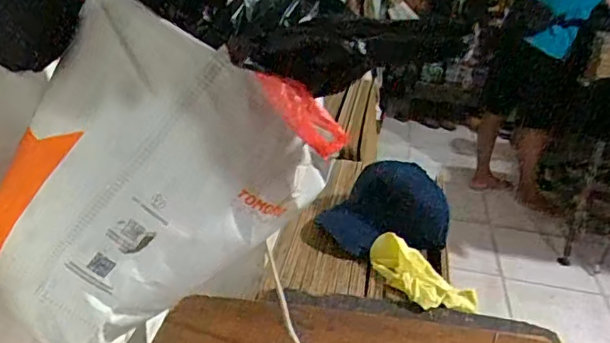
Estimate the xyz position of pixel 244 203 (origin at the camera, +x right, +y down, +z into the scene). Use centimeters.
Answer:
(-4.9, 2.5, 44.4)

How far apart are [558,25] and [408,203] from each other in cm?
143.3

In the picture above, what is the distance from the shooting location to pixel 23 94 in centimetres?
46.3

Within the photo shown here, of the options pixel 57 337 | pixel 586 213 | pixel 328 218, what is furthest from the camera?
pixel 586 213

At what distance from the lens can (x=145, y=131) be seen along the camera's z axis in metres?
0.419

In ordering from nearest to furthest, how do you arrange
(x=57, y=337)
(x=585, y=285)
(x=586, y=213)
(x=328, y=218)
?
1. (x=57, y=337)
2. (x=328, y=218)
3. (x=585, y=285)
4. (x=586, y=213)

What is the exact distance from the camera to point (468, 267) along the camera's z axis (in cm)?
229.5

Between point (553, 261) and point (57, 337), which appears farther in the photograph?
point (553, 261)

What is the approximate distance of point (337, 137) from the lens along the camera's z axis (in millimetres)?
389

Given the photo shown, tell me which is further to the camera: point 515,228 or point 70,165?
point 515,228

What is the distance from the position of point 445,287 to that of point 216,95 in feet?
1.977

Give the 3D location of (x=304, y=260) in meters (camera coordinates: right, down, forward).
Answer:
(-0.001, 0.156, 0.970)

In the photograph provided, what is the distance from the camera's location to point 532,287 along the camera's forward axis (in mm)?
2240

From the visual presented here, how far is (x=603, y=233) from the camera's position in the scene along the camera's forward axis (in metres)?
2.390

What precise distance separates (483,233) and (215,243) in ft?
7.728

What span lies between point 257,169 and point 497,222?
2437 millimetres

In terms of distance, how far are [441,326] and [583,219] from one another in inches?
76.15

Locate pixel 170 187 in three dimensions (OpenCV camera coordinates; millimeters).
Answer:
(-105, 12, 433)

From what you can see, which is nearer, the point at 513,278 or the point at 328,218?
the point at 328,218

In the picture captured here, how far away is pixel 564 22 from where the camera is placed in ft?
6.965

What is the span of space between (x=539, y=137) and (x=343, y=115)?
1701 millimetres

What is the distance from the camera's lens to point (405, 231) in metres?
1.044

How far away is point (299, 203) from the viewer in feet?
1.575
